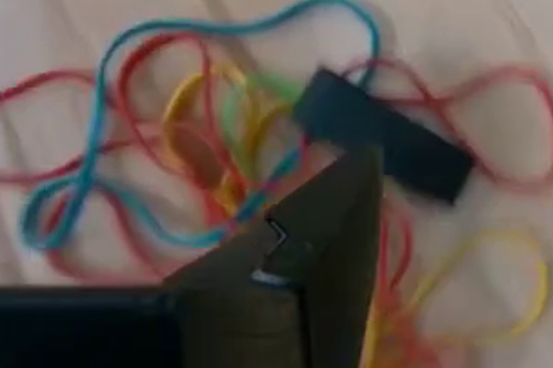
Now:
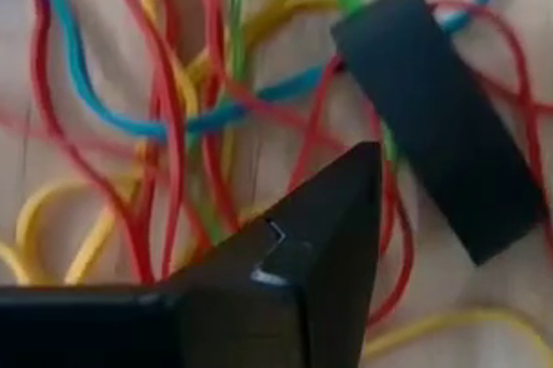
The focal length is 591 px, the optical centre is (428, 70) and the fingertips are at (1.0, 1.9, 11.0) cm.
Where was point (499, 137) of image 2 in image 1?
[424, 135]
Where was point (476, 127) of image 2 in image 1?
[406, 135]
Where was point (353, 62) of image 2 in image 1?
[314, 128]
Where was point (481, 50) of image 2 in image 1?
[387, 85]
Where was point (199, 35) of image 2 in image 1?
[216, 166]
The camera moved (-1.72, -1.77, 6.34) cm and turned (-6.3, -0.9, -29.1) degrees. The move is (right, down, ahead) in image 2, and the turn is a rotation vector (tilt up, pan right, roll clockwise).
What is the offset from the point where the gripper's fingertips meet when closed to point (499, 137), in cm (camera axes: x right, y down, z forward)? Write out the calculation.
In image 1: (424, 135)
Lens distortion: small
Corrected for the turn = (424, 135) rotated by (6.3, 0.9, 29.1) degrees = (418, 65)
Disparity in x = 418 − 499 = -81 px
Pixels from centre = 418 − 428 = -10 px
Depth = (focal length × move right − pixels from centre × move ahead) / disparity = (591 × (-1.72) − (-10) × 6.34) / (-81) = (-1016.52 − (-63.4)) / (-81) = -953.12 / (-81) = 11.8 cm
Right of the camera = (x − centre x) × depth / focal length = (499 − 428) × 11.8 / 591 = 1.4 cm
Down from the camera = (y − centre y) × depth / focal length = (137 − 70) × 11.8 / 591 = 1.3 cm
Offset = (right, down, depth) − fingertips = (1.4, 1.3, 11.8) − (1.0, 1.9, 11.0) = (0.4, -0.6, 0.8) cm
Would the fingertips close on that exact spot? maybe
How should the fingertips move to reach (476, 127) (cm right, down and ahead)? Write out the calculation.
In image 1: (406, 135)
Lens distortion: small
Corrected for the turn = (406, 135) rotated by (6.3, 0.9, 29.1) degrees = (402, 56)
Disparity in x = 402 − 476 = -74 px
Pixels from centre = 402 − 428 = -26 px
Depth = (focal length × move right − pixels from centre × move ahead) / disparity = (591 × (-1.72) − (-26) × 6.34) / (-74) = (-1016.52 − (-164.84)) / (-74) = -851.68 / (-74) = 11.5 cm
Right of the camera = (x − centre x) × depth / focal length = (476 − 428) × 11.5 / 591 = 0.9 cm
Down from the camera = (y − centre y) × depth / focal length = (127 − 70) × 11.5 / 591 = 1.1 cm
Offset = (right, down, depth) − fingertips = (0.9, 1.1, 11.5) − (1.0, 1.9, 11.0) = (-0.1, -0.8, 0.5) cm
Would the fingertips close on that exact spot? maybe
